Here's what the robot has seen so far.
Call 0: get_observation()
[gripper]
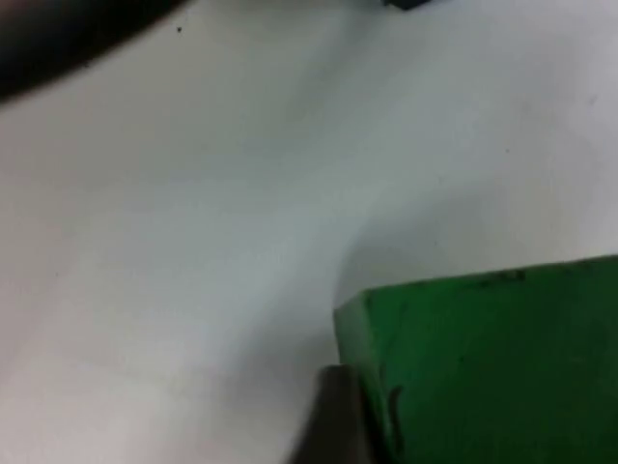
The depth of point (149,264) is 147 millimetres.
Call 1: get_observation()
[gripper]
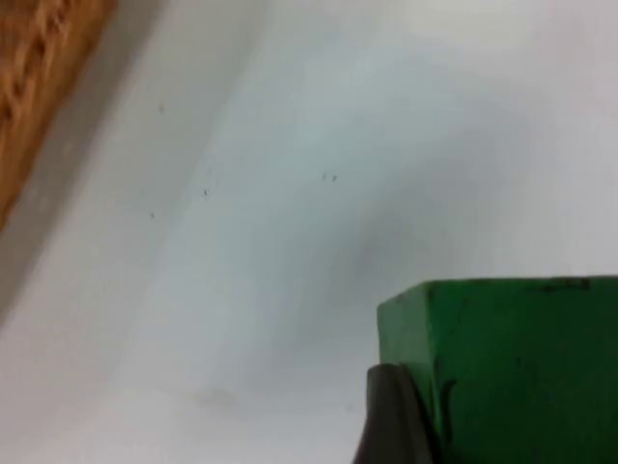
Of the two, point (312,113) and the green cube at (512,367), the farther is point (312,113).
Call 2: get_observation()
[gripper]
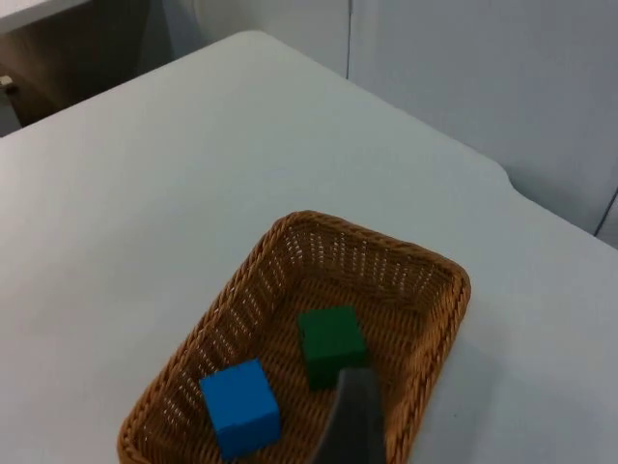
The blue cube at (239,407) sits 450 millimetres from the camera.
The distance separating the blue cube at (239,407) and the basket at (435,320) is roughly 197 millimetres.
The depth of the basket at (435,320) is 536 millimetres.
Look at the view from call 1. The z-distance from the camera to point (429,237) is 288 millimetres.
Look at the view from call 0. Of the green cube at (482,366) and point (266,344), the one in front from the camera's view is the green cube at (482,366).
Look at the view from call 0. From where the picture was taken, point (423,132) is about 160 millimetres away.
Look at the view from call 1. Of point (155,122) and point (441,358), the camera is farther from point (155,122).
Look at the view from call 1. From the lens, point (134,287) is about 267 millimetres away.
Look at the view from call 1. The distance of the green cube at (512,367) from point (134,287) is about 204 millimetres.
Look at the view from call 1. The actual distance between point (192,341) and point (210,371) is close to 15 millimetres.
